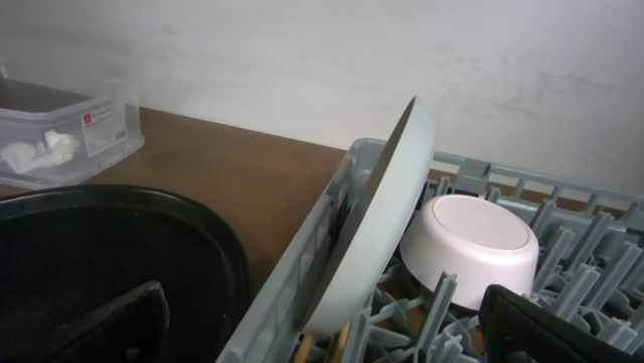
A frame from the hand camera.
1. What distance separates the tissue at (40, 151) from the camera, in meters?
About 0.395 meters from the camera.
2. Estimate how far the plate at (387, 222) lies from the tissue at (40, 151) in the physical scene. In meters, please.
It's about 0.447 meters.
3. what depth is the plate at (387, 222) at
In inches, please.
The camera is 6.1 inches from the plate at (387, 222).
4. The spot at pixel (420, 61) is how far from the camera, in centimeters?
Around 54.6 centimeters.
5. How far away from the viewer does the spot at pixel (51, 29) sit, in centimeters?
Looks like 73.6 centimeters.
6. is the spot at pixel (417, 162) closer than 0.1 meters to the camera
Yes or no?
no
